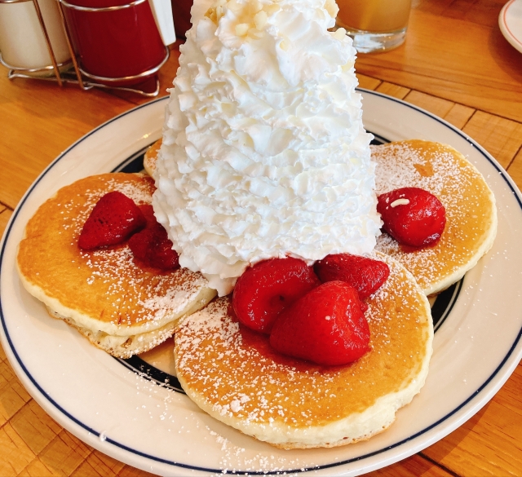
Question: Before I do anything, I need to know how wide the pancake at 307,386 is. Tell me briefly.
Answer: I'd say 4.3 inches.

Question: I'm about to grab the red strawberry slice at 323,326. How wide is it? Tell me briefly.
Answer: That'd be about 1.3 inches.

